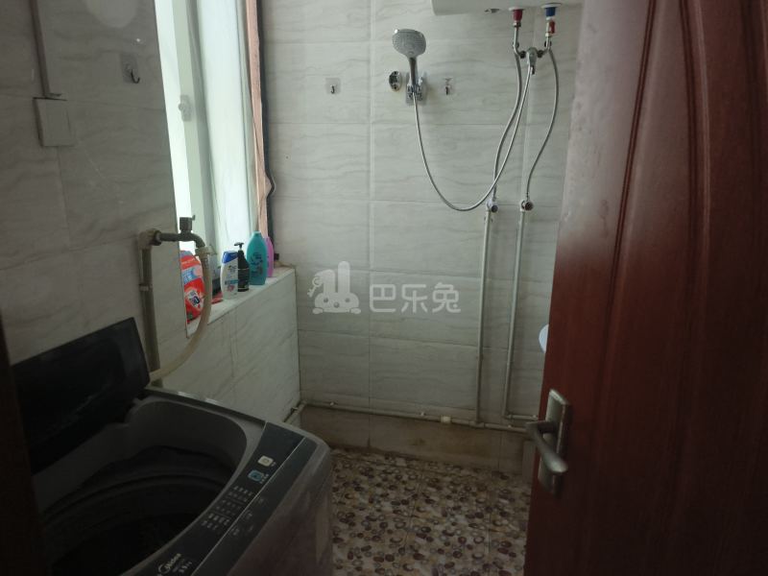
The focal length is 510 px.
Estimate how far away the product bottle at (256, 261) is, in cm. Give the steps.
Edges: (254, 231), (259, 285)
Physical span: about 21.3 cm
Apparent span = sqrt((259 - 254)^2 + (285 - 231)^2) = 54 px
Distance from the camera = focal length * physical span / apparent span = 510 * 21.3 / 54 = 201.2 cm
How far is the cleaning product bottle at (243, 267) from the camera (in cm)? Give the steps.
Edges: (241, 242), (244, 291)
Physical span: about 18.7 cm
Apparent span = sqrt((244 - 241)^2 + (291 - 242)^2) = 49 px
Distance from the camera = focal length * physical span / apparent span = 510 * 18.7 / 49 = 194.6 cm
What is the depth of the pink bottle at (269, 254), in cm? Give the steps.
Edges: (268, 235), (271, 277)
Physical span: about 17.6 cm
Apparent span = sqrt((271 - 268)^2 + (277 - 235)^2) = 42 px
Distance from the camera = focal length * physical span / apparent span = 510 * 17.6 / 42 = 213.7 cm
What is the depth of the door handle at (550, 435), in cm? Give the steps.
Edges: (550, 389), (549, 492)
Physical span: about 17.7 cm
Apparent span = sqrt((550 - 549)^2 + (492 - 389)^2) = 103 px
Distance from the camera = focal length * physical span / apparent span = 510 * 17.7 / 103 = 87.6 cm
